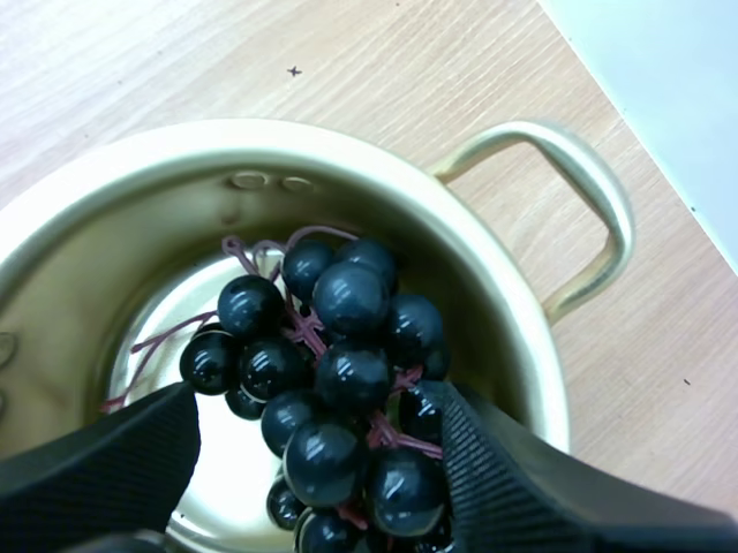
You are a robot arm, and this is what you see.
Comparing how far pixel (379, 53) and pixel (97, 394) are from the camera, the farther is pixel (379, 53).
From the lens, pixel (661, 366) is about 194 millimeters away.
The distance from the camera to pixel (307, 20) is 185 millimeters.
